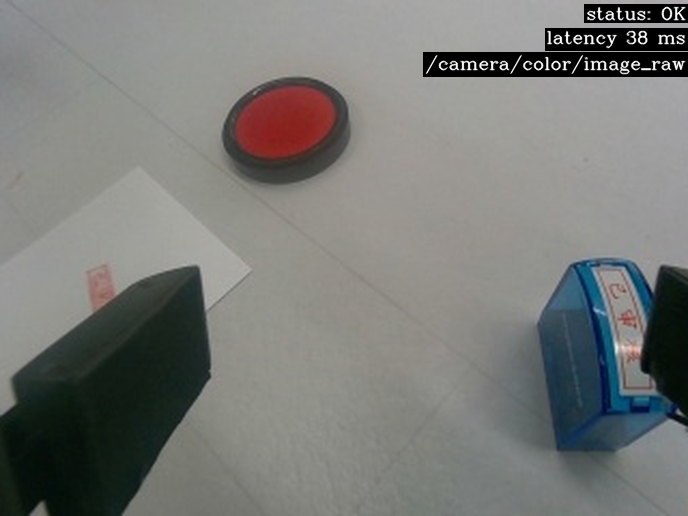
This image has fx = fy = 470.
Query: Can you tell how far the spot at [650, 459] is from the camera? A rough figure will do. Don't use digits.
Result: fifteen centimetres
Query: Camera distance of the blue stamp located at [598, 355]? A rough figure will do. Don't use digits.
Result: twelve centimetres
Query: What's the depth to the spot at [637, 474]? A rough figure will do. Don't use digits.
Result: fifteen centimetres
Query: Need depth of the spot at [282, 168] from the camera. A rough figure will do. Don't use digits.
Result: twenty-four centimetres
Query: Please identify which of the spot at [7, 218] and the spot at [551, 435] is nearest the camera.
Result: the spot at [551, 435]
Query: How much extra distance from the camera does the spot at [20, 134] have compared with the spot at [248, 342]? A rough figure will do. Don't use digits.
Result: ten centimetres
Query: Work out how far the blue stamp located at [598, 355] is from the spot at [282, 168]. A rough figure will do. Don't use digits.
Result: seventeen centimetres
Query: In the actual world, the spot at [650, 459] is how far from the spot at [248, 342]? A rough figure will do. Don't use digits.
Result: sixteen centimetres
